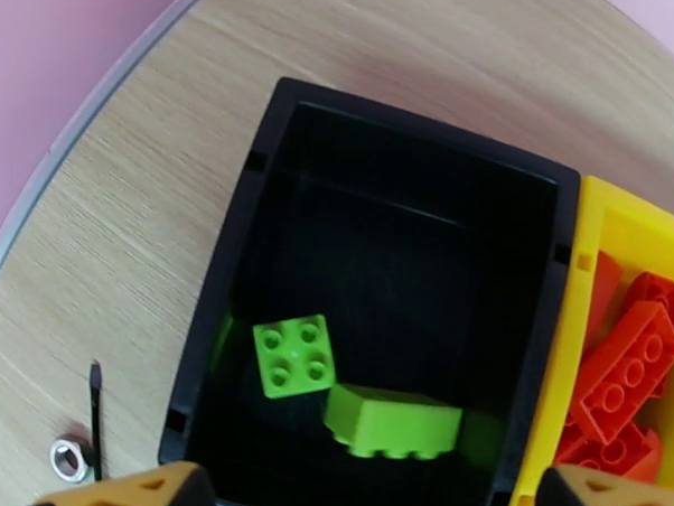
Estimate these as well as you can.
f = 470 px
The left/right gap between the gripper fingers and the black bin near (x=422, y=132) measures 16 mm right.
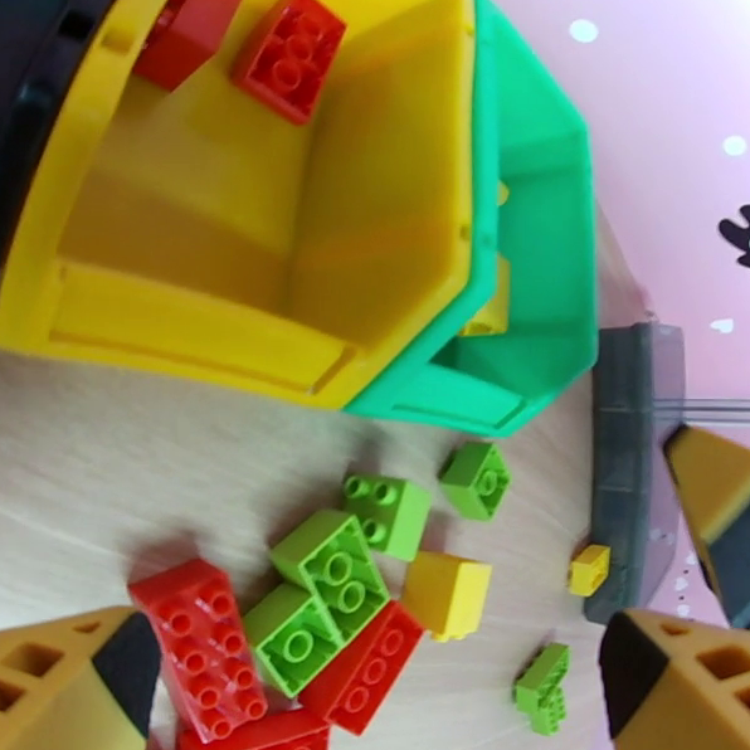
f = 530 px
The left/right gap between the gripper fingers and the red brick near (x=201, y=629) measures 60 mm left.
